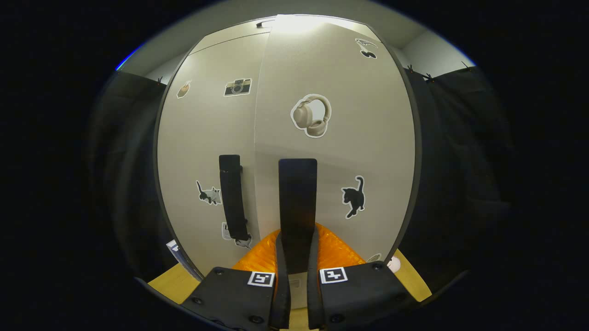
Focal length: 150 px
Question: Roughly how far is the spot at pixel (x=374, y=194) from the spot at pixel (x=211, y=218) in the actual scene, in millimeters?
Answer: 232

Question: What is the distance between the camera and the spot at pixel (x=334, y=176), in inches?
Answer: 6.5

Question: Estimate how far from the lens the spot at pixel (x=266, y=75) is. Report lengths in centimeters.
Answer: 14.3

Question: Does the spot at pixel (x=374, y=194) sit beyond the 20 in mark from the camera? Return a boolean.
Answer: False

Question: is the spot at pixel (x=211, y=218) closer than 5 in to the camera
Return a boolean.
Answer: False

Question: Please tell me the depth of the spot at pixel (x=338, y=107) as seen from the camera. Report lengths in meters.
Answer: 0.154

